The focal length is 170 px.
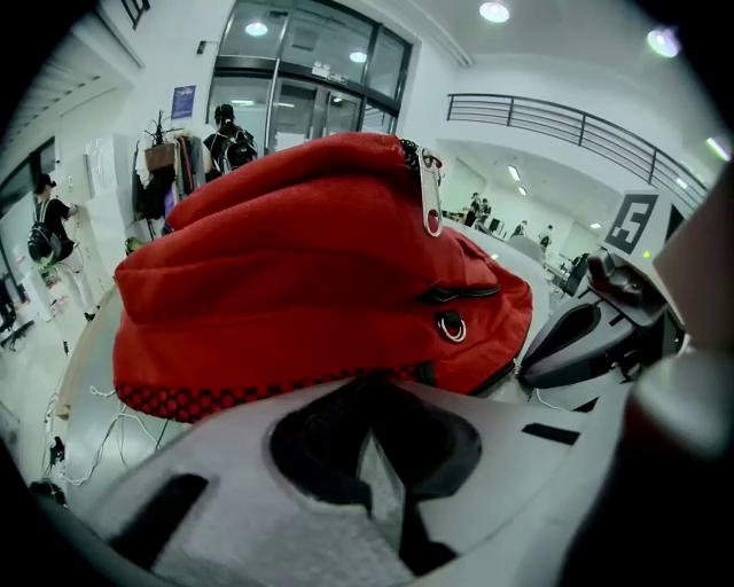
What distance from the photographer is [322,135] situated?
2351 millimetres

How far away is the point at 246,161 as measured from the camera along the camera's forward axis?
3.339 feet

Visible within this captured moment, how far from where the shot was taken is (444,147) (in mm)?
3504

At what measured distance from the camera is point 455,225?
32.59 inches

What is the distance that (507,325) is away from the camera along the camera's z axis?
159 mm

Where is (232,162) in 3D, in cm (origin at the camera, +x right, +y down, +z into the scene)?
(-105.4, -103.0, 95.3)

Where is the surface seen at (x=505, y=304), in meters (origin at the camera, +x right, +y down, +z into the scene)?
(0.174, 0.014, 0.183)

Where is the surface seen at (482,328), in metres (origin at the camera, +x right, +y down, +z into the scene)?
(0.118, 0.036, 0.156)

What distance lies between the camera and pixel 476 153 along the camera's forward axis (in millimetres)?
3295

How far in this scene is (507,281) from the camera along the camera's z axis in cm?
22.2

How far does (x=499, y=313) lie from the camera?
17.3 centimetres

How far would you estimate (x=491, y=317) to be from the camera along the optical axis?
17.0 cm
